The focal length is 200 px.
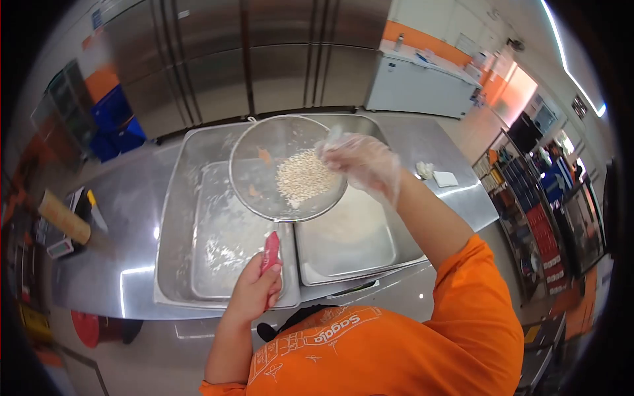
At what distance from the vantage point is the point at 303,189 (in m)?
0.396

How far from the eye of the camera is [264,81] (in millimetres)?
1530

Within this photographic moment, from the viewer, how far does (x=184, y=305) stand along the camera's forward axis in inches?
12.24

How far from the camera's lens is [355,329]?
0.240 m

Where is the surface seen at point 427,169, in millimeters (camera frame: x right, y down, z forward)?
(483, -153, 717)

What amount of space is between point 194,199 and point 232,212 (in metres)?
0.139

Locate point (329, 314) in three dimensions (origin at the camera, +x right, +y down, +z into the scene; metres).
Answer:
(0.040, 0.216, 0.365)

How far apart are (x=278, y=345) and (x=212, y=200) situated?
491 mm

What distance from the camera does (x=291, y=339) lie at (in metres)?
0.265

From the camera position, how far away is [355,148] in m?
0.278

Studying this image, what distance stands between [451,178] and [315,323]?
80.8cm

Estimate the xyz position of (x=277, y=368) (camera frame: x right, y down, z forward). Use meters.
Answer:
(-0.044, 0.218, 0.207)

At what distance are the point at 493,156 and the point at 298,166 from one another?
2346mm

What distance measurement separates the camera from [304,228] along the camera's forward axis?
22.70 inches

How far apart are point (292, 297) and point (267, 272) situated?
11.8 centimetres

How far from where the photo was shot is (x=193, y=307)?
1.014 ft

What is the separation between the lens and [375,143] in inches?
10.54
